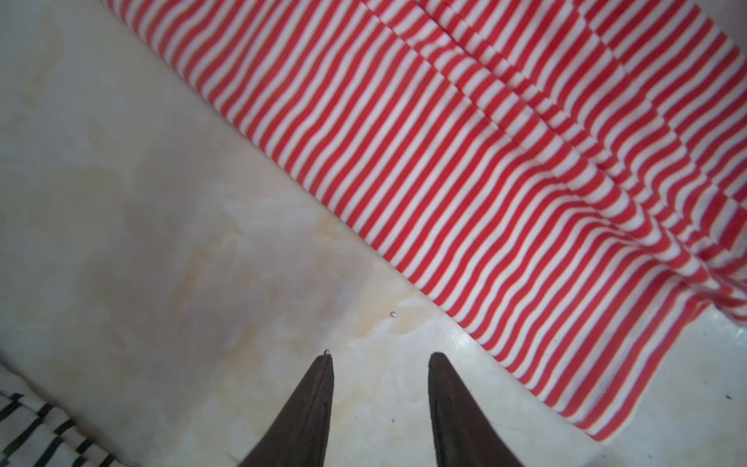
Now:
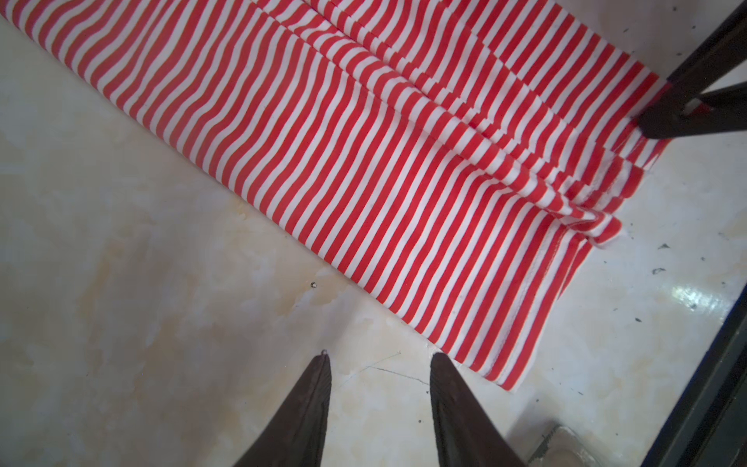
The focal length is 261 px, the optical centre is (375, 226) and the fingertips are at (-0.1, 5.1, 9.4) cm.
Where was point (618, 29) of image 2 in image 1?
out of view
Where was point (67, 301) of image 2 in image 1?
[157, 297]
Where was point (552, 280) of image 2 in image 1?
[662, 339]
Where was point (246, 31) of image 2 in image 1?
[359, 41]
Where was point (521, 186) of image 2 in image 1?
[641, 237]
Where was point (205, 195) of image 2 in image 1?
[295, 210]
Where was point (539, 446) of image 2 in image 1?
out of view
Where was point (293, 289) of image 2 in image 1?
[373, 315]
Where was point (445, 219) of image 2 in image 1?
[549, 260]
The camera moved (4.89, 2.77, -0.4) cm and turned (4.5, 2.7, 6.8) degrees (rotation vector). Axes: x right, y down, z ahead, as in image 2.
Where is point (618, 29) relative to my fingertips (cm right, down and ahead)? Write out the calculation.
In image 1: out of view, so can't triangulate
Estimated depth ~ 15.8 cm
Right of the camera ~ 14.8 cm
Down from the camera ~ -11.2 cm
Offset = (right, down, depth) - fingertips = (14.8, -11.2, 15.8) - (-0.1, 5.1, 9.4) = (14.9, -16.3, 6.4) cm
Between the fingers? no
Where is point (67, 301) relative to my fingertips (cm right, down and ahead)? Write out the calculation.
In image 1: (157, 297)
Lens distortion: small
Without the rotation = (157, 297) rotated by (-4.5, -2.7, -6.8) degrees = (140, 351)
Shift in x = 140 - 67 = 73 px
Pixels from centre = 140 - 375 = -235 px
Depth = (focal length * move right - pixels from centre * move ahead) / shift = (261 * 4.89 - (-235) * (-0.4)) / 73 = (1276.29 - 94) / 73 = 1182.29 / 73 = 16.2 cm
Right of the camera ~ -19.2 cm
Down from the camera ~ 4.4 cm
Offset = (right, down, depth) - fingertips = (-19.2, 4.4, 16.2) - (-0.1, 5.1, 9.4) = (-19.1, -0.7, 6.8) cm
Between the fingers? no
